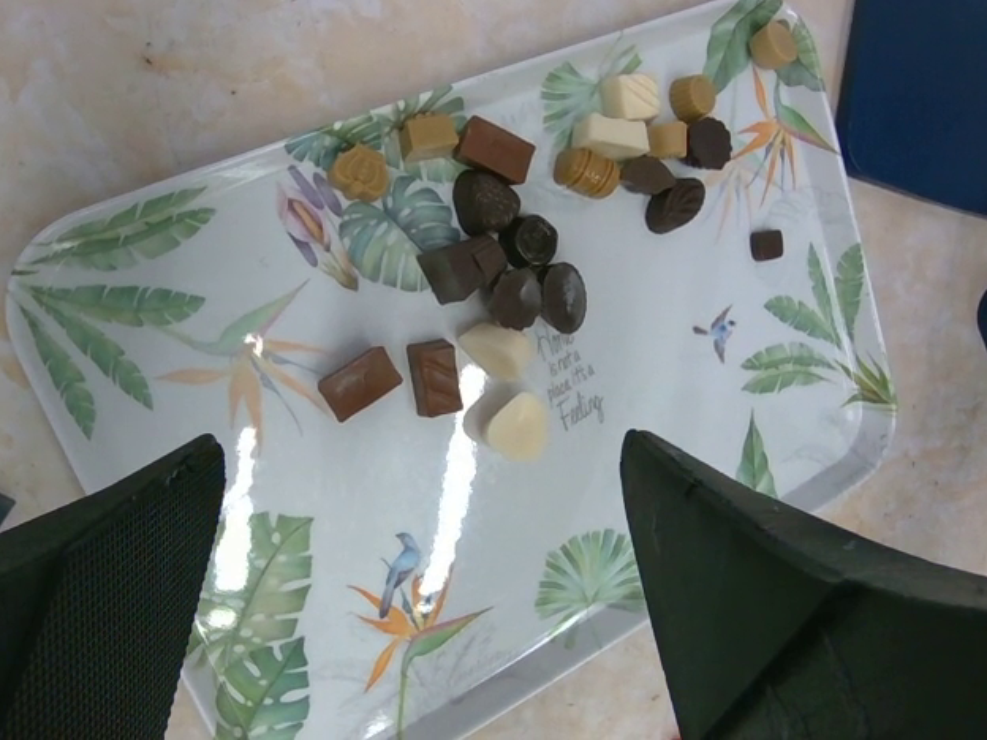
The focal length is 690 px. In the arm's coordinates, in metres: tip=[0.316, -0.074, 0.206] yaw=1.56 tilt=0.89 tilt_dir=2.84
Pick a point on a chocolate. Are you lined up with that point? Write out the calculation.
Chocolate: pixel (353, 388)
Going straight down, the gripper lands at: (290, 391)
Offset right in the picture ≈ 0.025 m
Offset up in the picture ≈ 0.002 m
Picture right, in the arm's axes = (cos(yaw), sin(yaw)) = (cos(1.56), sin(1.56)) = (0.011, 1.000)
Picture up, in the arm's axes = (-sin(yaw), cos(yaw)) = (-1.000, 0.011)
Move = offset right × picture right + offset up × picture up = 0.025 × (0.011, 1.000) + 0.002 × (-1.000, 0.011) = (-0.002, 0.025) m
Target = tip + move = (0.316, -0.074) + (-0.002, 0.025) = (0.314, -0.049) m
Distance to move = √((-0.002)² + 0.025²) = 0.025 m
Lined up (within 0.02 m)? 0.025 ≥ 0.02, so no
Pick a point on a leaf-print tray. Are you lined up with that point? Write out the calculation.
Leaf-print tray: pixel (423, 581)
Going straight down, the gripper lands at: (290, 391)
Offset right in the picture ≈ 0.068 m
Offset up in the picture ≈ -0.099 m
Picture right, in the arm's axes = (cos(yaw), sin(yaw)) = (cos(1.56), sin(1.56)) = (0.011, 1.000)
Picture up, in the arm's axes = (-sin(yaw), cos(yaw)) = (-1.000, 0.011)
Move = offset right × picture right + offset up × picture up = 0.068 × (0.011, 1.000) + (-0.099) × (-1.000, 0.011) = (0.100, 0.067) m
Target = tip + move = (0.316, -0.074) + (0.100, 0.067) = (0.416, -0.007) m
Distance to move = √(0.100² + 0.067²) = 0.120 m
Lined up (within 0.02 m)? 0.120 ≥ 0.02, so no
